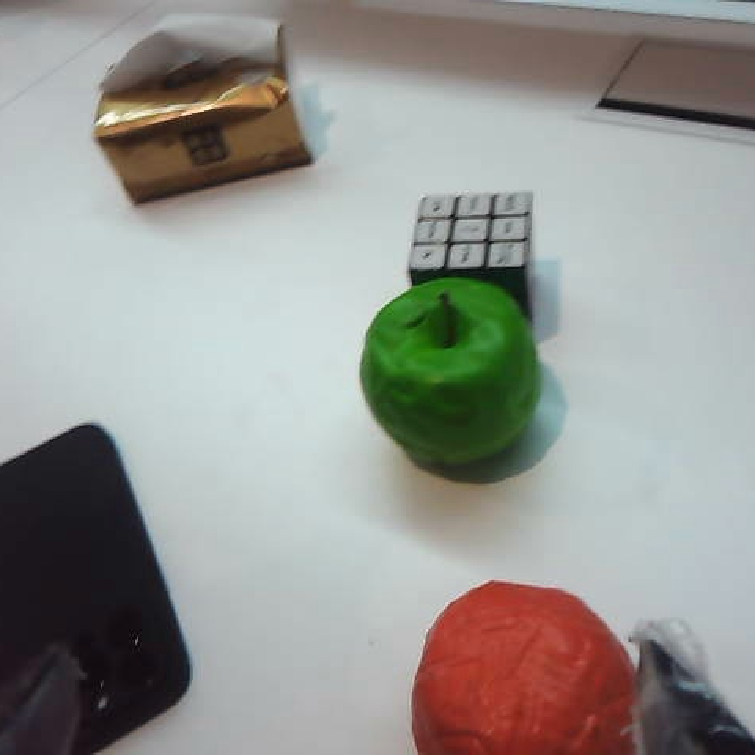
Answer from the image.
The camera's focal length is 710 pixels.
**Question:** If you swept your eyes down from the top edge of the picture, which of the apple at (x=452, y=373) or the orange-red wrinkled fruit at (x=524, y=675) would you come to first?
**Answer:** the apple

**Question:** If the gripper always grabs whichever remaining object is closest to the camera, would it grab the orange-red wrinkled fruit at (x=524, y=675) later than the black phone?
**Answer:** no

**Question:** Sweeping your eyes across the image from left to right, which do you reach first, the apple or the black phone?
**Answer:** the black phone

**Question:** Excluding the object nearer the right edge of the view, which one remains, the black phone or the apple?
**Answer:** the black phone

**Question:** If a grayscale depth render shows close things white and distant things black, which would be whiter, the orange-red wrinkled fruit at (x=524, y=675) or the black phone?
**Answer:** the orange-red wrinkled fruit

